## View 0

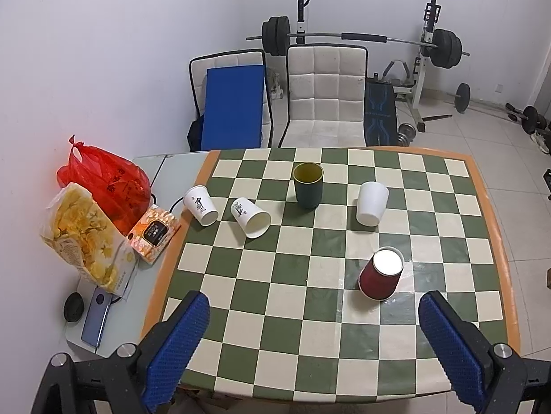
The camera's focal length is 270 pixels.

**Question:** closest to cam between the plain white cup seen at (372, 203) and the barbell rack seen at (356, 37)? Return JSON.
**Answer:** {"result": "plain white cup"}

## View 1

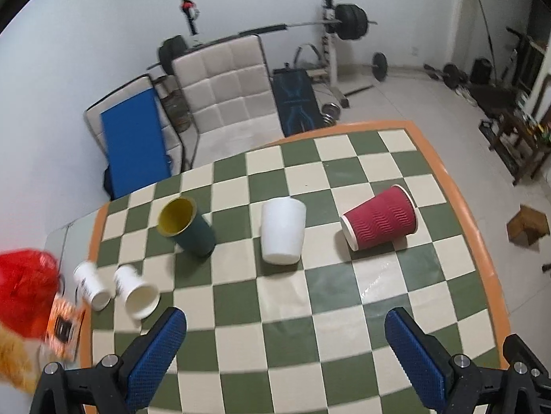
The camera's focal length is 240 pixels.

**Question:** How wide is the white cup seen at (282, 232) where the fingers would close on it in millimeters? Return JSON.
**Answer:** {"result_mm": 69}

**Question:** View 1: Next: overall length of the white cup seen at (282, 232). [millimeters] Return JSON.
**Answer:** {"result_mm": 107}

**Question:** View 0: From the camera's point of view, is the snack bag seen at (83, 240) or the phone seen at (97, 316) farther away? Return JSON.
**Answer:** {"result": "phone"}

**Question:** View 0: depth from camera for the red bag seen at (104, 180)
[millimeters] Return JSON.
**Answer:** {"result_mm": 565}

